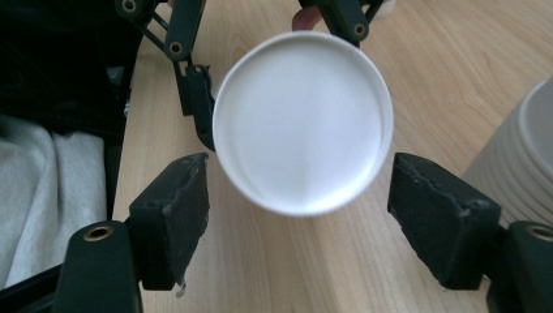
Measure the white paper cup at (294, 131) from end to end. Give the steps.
Real size ~ 7.7 cm
Edges: (238, 188), (368, 58)
Size in pixels = sqrt((368 - 238)**2 + (188 - 58)**2) = 184 px
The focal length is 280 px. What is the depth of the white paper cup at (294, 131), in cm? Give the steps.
Distance from the camera = focal length * real size / size in pixels = 280 * 7.7 / 184 = 11.7 cm
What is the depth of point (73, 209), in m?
0.239
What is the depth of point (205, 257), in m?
0.198
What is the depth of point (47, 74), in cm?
30.9
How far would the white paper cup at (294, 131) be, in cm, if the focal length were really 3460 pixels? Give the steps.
Distance from the camera = focal length * real size / size in pixels = 3460 * 7.7 / 184 = 144.8 cm
